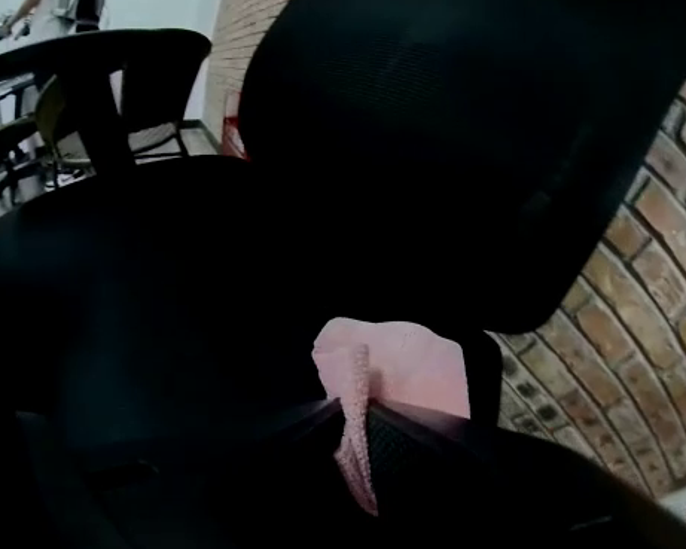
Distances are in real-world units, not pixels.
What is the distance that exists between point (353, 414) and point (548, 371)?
0.413 metres

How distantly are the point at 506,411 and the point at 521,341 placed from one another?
0.178 metres

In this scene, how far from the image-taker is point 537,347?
0.293 metres

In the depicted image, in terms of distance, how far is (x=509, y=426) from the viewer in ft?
1.144

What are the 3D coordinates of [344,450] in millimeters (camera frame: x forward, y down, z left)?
(90, 84, 0)

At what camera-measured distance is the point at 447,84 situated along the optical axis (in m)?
0.144

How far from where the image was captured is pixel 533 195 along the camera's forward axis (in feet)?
0.452

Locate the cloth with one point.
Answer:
(389,363)

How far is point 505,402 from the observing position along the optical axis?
13.91 inches

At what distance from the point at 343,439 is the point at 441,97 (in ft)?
0.820

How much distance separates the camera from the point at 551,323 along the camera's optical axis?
0.884 ft

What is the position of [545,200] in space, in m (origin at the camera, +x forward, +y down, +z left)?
(0.133, -0.060, -0.157)

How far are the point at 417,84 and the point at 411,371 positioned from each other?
0.226m

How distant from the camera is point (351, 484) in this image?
87 mm

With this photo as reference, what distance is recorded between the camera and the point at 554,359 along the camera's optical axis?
0.272 meters
